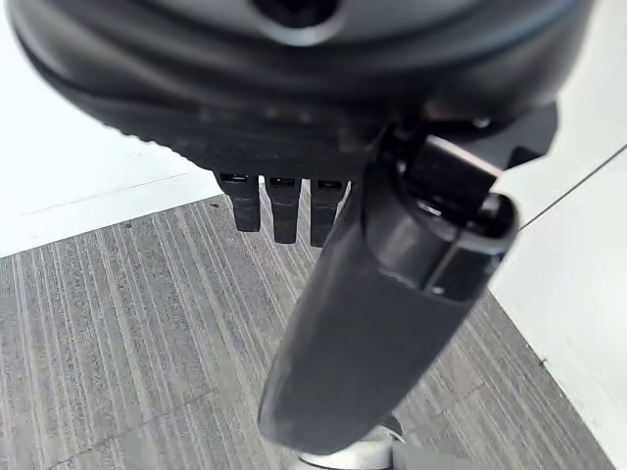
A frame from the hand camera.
Report the depth difference of the spot at pixel (575, 176) with respect to the spot at pixel (327, 372).
A) 212 mm
B) 422 mm
B)
Estimate the real-world distance between the spot at pixel (580, 366) and the spot at pixel (108, 277).
A) 506 mm
B) 1013 mm
C) 253 mm
B)
How far into the scene is the spot at pixel (256, 345), counting from the camera?
A) 153 mm
B) 243 mm
C) 614 mm
D) 387 mm
C)
Assess if the spot at pixel (108, 277) is at a larger distance from the camera than the spot at pixel (60, 379).
A) Yes
B) No
A)
Give me the range from the camera to the spot at pixel (580, 366).
A) 2806 mm
B) 623 mm
C) 1028 mm
D) 1699 mm
B)
what depth is the spot at pixel (25, 343) at
A) 279 mm
B) 555 mm
B)
How far apart are the spot at pixel (256, 345) and the spot at pixel (25, 343) in real space, point to point?
A) 426 mm
B) 650 mm
A)
What distance separates the spot at pixel (575, 176) from the spot at pixel (60, 379)?
A) 971 mm
B) 2066 mm
A)
